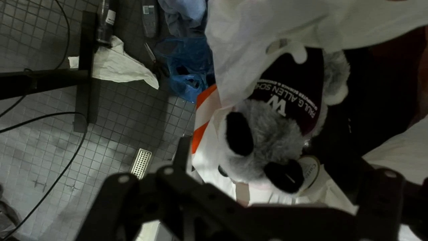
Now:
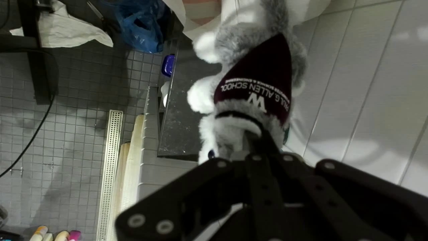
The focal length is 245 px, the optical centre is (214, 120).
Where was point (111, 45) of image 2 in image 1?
[156, 87]
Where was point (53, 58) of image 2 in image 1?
[99, 89]
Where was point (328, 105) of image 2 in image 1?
out of view
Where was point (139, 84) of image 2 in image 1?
[175, 130]
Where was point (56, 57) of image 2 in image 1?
[102, 88]
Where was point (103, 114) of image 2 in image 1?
[132, 151]
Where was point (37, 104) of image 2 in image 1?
[74, 128]
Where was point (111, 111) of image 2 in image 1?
[140, 150]
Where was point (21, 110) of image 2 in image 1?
[59, 131]
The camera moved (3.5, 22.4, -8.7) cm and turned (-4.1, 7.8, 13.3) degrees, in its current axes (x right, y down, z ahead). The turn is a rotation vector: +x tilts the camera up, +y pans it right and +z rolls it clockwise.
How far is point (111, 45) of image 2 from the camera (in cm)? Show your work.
Same point in image 1: (156, 87)
Lens distortion: small
Without the rotation = (156, 87) rotated by (4.1, -7.8, -13.3) degrees = (110, 86)
Parallax in y = 86 - 45 = 41 px
Pixels from centre = 86 - 120 = -34 px
Depth = (focal length * move down - pixels from centre * move ahead) / parallax = (245 * 22.4 - (-34) * (-8.7)) / 41 = (5488 - 295.8) / 41 = 5192.2 / 41 = 126.6 cm
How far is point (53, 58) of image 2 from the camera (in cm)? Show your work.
Same point in image 1: (99, 89)
Lens distortion: small
Without the rotation = (99, 89) rotated by (4.1, -7.8, -13.3) degrees = (48, 102)
Parallax in y = 102 - 58 = 44 px
Pixels from centre = 102 - 120 = -18 px
Depth = (focal length * move down - pixels from centre * move ahead) / parallax = (245 * 22.4 - (-18) * (-8.7)) / 44 = (5488 - 156.6) / 44 = 5331.4 / 44 = 121.2 cm
